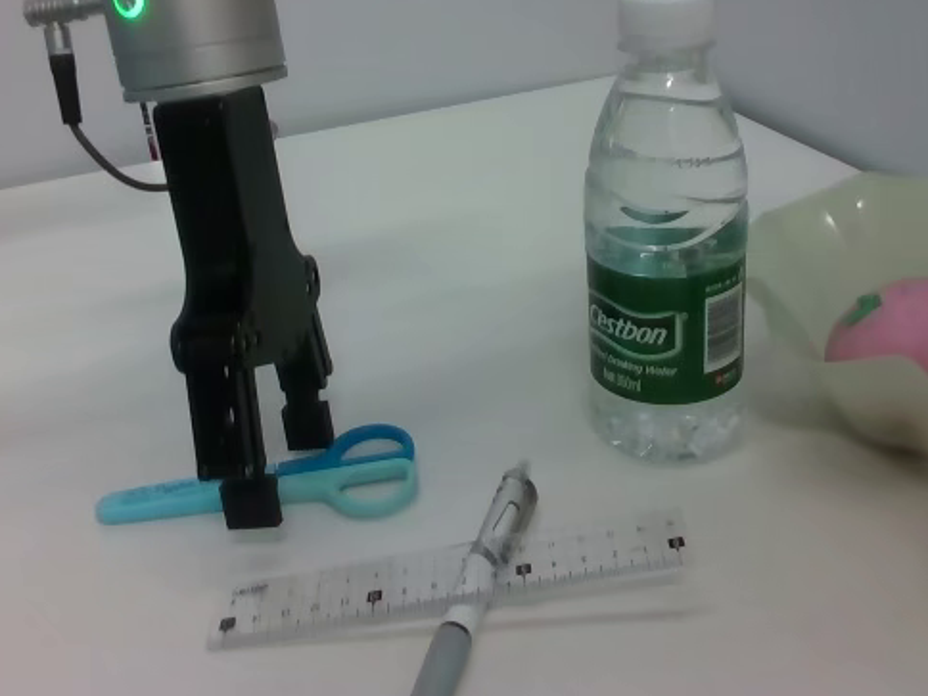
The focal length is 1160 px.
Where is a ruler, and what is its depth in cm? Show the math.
Position in the image: (409, 585)
Opposite edges: (215, 619), (684, 540)
Size in pixels = √((684 − 215)² + (619 − 540)²) = 476 px
True size ≈ 15.7 cm
Depth = focal length × true size ÷ size in pixels = 1160 × 15.7 ÷ 476 = 38.3 cm
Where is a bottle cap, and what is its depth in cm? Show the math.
Position in the image: (664, 14)
Opposite edges: (620, 16), (712, 16)
Size in pixels = 712 − 620 = 92 px
True size ≈ 3.1 cm
Depth = focal length × true size ÷ size in pixels = 1160 × 3.1 ÷ 92 = 39.1 cm
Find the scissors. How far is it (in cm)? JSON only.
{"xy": [319, 478], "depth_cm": 44.5}
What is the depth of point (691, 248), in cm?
40.9
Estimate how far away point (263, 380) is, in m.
0.533
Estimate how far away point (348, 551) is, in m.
0.418
